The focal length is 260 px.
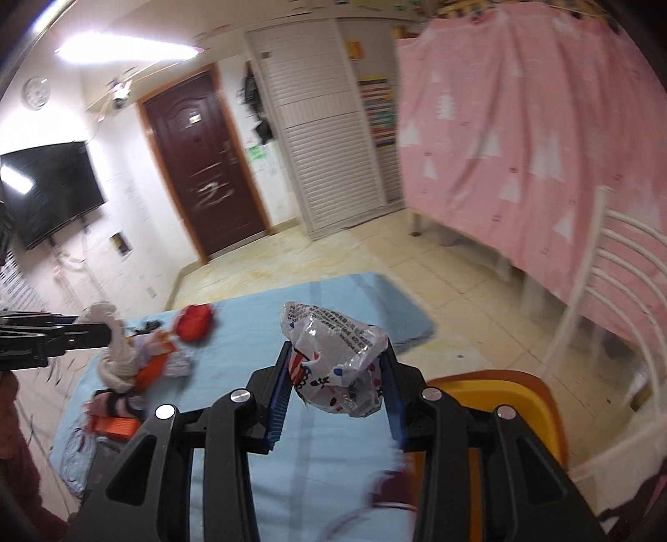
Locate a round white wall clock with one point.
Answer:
(36, 93)

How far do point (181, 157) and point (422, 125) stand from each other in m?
2.225

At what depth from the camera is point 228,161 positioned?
2.214 meters

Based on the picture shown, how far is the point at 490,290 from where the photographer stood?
4.067ft

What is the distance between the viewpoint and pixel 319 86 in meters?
1.603

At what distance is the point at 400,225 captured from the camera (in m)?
2.118

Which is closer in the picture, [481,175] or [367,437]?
[367,437]

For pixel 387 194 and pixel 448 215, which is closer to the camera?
pixel 448 215

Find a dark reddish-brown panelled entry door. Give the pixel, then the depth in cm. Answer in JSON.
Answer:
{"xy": [204, 166], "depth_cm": 215.4}

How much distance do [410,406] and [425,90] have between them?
66.39 inches

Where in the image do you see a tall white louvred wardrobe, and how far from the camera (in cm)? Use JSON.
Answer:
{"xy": [321, 124], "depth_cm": 178.3}

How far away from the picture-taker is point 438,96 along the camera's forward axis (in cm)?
107.9

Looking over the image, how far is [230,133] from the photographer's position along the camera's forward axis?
2063 mm

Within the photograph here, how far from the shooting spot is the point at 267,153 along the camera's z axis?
2.264 meters

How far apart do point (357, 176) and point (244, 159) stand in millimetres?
1147

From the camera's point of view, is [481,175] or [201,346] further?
[481,175]

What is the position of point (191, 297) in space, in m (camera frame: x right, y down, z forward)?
(-1.294, 0.121, 2.058)

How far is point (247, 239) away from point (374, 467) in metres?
2.800

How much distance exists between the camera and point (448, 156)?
1.223m

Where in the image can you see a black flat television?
[45,192]

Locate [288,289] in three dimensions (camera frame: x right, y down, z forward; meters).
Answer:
(-0.065, 0.008, 0.357)
